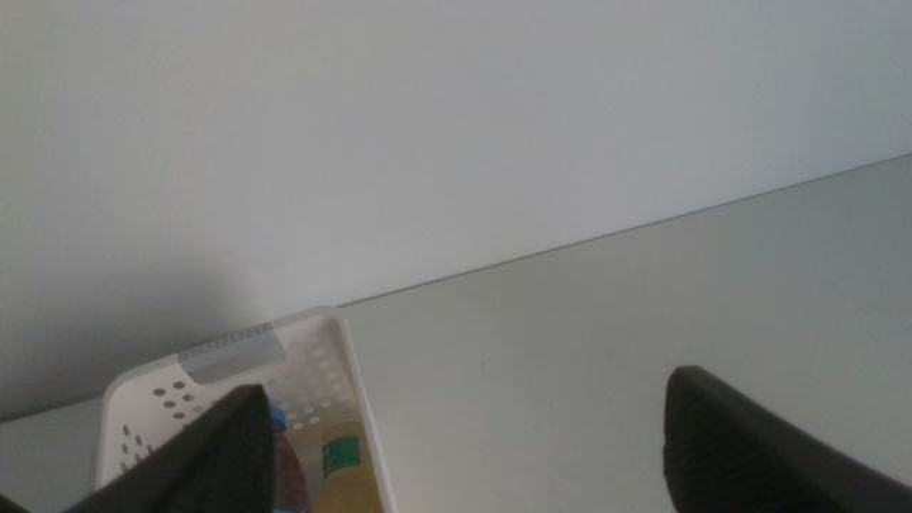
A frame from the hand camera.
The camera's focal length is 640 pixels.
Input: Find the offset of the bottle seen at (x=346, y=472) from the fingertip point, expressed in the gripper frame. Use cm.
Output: The bottle seen at (x=346, y=472) is 8.5 cm left, 24.9 cm down and 29.1 cm forward.
